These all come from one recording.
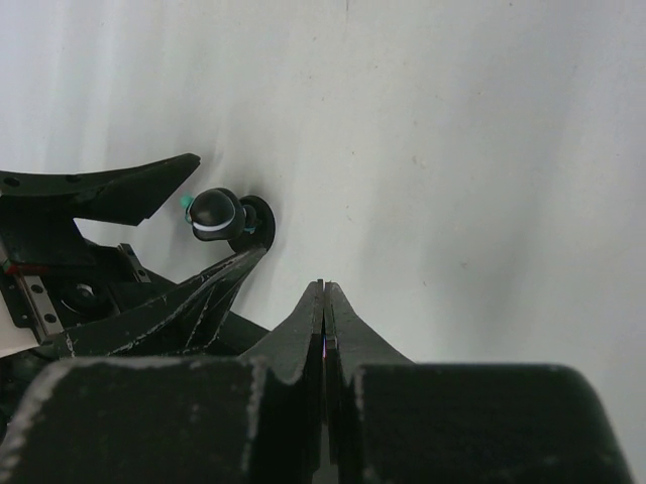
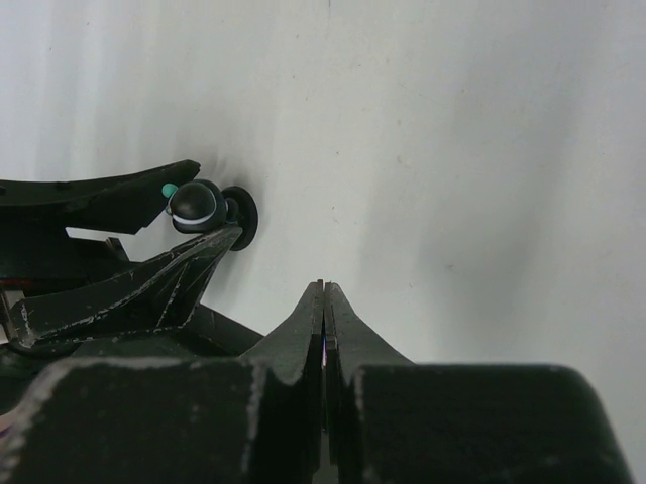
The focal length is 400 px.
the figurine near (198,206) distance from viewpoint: 0.235 metres.
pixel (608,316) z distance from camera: 0.171 metres.
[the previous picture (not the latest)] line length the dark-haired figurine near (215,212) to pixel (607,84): 0.209 metres.
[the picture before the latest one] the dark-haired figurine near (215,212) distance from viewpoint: 0.237 metres.
